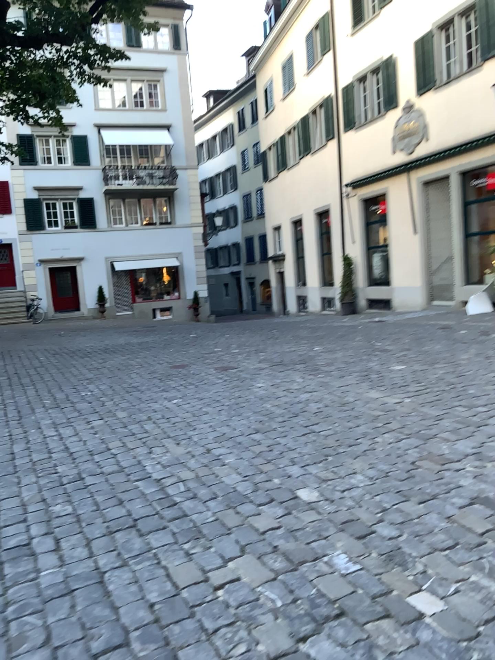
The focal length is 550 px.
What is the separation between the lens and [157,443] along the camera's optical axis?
4.08m

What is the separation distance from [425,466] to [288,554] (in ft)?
4.20

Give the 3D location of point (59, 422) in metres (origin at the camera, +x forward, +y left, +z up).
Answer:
(4.72, 1.61, -0.86)

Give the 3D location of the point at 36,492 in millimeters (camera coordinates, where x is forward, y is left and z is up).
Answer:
(3305, 1266, -1021)

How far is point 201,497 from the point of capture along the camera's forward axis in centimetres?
309

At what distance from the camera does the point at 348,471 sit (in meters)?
3.34

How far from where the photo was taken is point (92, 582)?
91.3 inches

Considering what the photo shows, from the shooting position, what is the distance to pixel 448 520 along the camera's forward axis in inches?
104

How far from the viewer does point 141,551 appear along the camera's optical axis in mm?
2537

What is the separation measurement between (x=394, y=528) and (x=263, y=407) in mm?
2433

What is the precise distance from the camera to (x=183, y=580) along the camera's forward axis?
2.29m

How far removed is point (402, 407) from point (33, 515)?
301 centimetres

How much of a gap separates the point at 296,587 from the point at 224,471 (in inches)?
51.9

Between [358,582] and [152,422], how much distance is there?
2.74 metres

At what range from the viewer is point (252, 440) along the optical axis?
4035 mm

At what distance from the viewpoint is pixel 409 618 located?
1960mm

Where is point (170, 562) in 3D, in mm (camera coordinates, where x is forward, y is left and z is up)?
(2439, 338, -1063)
